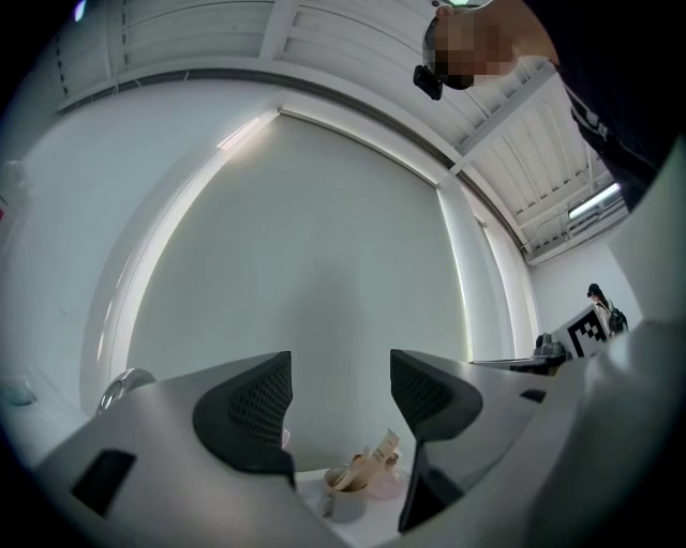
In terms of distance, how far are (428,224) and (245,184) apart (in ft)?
3.811

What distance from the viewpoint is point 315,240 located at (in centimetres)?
61.5

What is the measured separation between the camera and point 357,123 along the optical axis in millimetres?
1016

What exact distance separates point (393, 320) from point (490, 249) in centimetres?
202.8

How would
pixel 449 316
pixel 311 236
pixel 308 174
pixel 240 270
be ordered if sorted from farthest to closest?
pixel 449 316
pixel 308 174
pixel 311 236
pixel 240 270

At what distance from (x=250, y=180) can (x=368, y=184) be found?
26.50 inches

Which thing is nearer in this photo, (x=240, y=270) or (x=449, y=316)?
(x=240, y=270)

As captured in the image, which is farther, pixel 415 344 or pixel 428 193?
pixel 428 193

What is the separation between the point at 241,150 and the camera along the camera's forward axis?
615 millimetres

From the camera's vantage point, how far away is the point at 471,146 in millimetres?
1135

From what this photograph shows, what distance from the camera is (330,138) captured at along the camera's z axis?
98.7 centimetres

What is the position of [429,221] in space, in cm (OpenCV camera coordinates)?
(65.0, -40.9, 112.7)

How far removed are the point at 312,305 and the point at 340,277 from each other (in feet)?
0.499

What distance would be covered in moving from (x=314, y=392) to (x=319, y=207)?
710 millimetres

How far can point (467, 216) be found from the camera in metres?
1.145

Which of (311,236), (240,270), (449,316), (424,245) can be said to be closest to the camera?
(240,270)

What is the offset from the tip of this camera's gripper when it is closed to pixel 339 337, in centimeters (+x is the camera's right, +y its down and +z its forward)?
(-2.5, 15.9, 40.8)

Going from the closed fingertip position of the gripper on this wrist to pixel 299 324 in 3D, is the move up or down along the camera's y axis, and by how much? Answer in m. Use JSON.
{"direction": "down", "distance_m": 0.103}

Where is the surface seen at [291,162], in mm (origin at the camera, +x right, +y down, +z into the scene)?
(-279, -586, 723)

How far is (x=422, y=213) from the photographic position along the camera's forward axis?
1.124 metres

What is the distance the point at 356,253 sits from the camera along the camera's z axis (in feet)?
2.238

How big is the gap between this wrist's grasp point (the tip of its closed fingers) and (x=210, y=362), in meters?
0.462

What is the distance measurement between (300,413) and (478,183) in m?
2.504

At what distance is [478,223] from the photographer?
69.96 inches

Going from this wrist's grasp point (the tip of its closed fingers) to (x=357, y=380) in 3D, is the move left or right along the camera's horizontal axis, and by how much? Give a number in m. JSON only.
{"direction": "right", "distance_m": 0.036}

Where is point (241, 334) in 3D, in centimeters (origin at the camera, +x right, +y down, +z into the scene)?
(-28.7, 16.9, 39.3)

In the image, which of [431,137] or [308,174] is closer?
[308,174]
